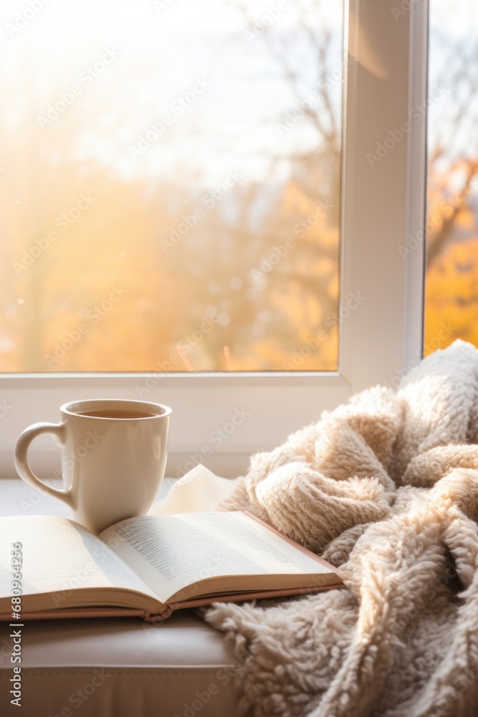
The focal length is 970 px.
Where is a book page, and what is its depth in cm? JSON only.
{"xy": [203, 551], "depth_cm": 69.8}
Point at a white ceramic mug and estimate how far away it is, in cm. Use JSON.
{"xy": [104, 457], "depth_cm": 74.6}
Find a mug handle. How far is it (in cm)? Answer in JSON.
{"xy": [26, 465], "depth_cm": 76.3}
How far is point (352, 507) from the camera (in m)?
0.733
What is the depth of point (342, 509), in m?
0.730
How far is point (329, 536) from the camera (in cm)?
73.2
